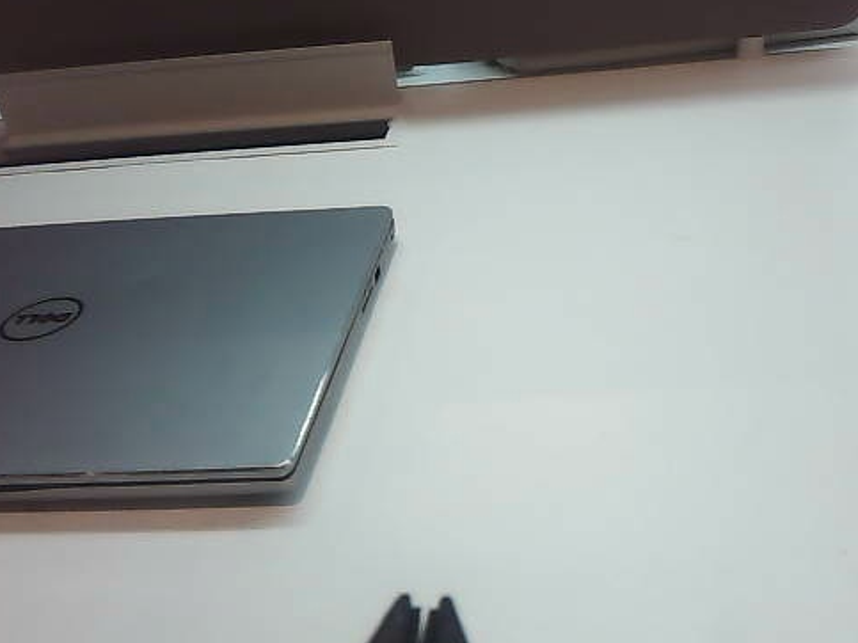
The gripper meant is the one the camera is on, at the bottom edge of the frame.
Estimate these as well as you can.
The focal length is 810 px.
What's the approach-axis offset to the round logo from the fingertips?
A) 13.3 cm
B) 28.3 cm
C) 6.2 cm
B) 28.3 cm
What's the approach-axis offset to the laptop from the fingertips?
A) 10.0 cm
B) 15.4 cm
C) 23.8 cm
C) 23.8 cm
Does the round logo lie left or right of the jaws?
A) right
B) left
B) left
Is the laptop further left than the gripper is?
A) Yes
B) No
A) Yes
